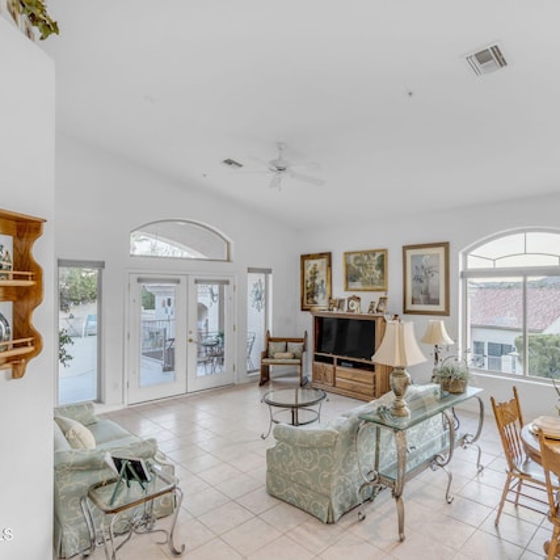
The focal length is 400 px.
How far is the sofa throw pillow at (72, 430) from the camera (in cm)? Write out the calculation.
Edges: (54, 416), (95, 447)
True span ≈ 41.0 cm
Apparent span = √((95 − 54)² + (447 − 416)²) = 51 px
Depth = focal length × true span / apparent span = 400 × 41.0 / 51 = 321.6 cm
